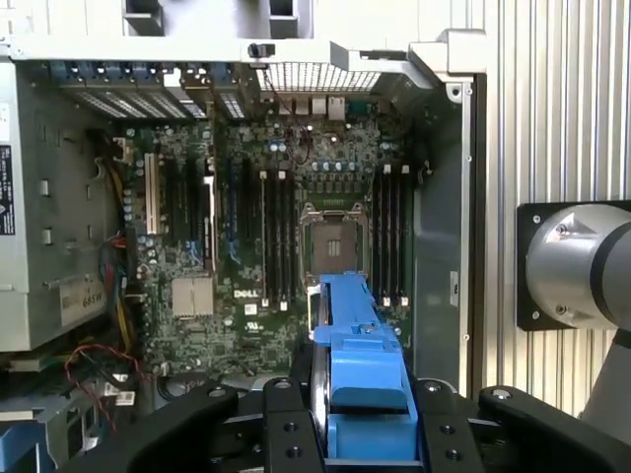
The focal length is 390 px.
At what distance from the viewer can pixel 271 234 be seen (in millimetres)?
440

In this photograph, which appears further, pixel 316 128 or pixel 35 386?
pixel 316 128

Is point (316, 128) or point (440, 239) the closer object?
point (440, 239)

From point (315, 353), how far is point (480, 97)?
0.257 metres

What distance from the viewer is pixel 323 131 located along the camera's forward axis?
0.436 meters

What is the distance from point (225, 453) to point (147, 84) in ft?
1.000

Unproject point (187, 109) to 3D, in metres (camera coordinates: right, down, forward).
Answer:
(-0.128, -0.133, 0.390)

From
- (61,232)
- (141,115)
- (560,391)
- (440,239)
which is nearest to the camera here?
(61,232)

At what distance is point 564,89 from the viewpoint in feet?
1.561

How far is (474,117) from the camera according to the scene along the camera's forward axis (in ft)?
0.981

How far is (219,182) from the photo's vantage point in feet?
1.238

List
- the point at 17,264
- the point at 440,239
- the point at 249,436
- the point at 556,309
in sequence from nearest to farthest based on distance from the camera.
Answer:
the point at 249,436 < the point at 17,264 < the point at 440,239 < the point at 556,309

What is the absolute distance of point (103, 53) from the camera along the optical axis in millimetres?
272

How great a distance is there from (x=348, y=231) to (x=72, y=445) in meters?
0.332

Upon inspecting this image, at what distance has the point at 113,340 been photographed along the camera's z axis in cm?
38.5

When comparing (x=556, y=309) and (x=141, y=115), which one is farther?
(x=556, y=309)

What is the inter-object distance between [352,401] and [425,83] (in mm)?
274

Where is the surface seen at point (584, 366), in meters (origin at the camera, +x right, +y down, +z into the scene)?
(0.352, 0.162, 0.504)

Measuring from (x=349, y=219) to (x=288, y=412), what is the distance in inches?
14.07

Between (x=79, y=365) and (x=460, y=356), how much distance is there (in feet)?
1.134

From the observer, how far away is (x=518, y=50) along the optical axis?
1.535ft

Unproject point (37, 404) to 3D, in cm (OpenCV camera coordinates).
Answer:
(-22.9, 13.4, 31.9)

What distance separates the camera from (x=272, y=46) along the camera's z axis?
11.02 inches
